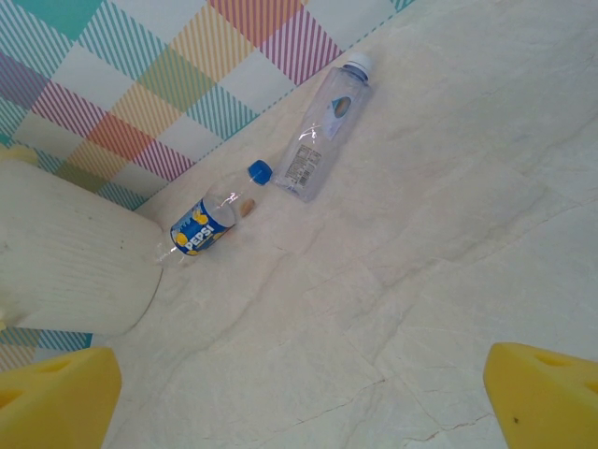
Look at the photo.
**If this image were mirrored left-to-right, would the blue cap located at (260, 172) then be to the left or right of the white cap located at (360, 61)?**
Right

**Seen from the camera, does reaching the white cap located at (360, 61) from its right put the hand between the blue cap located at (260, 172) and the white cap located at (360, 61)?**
No

